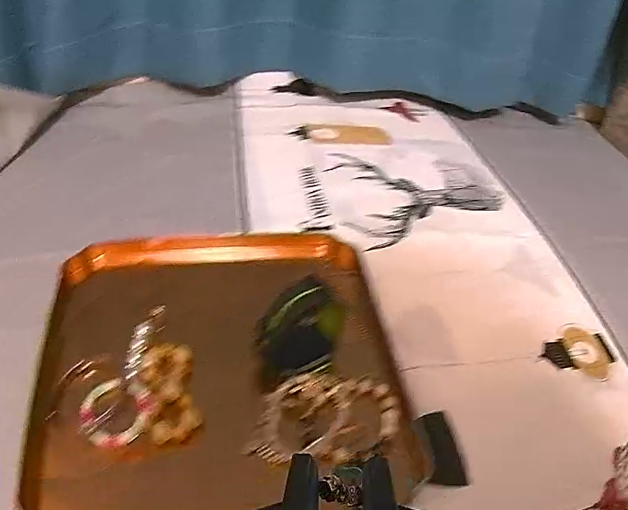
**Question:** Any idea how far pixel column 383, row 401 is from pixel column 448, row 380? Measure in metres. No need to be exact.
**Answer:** about 0.06 metres

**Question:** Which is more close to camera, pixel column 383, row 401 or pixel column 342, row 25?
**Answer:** pixel column 383, row 401

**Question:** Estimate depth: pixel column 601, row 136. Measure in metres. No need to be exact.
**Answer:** about 0.81 metres

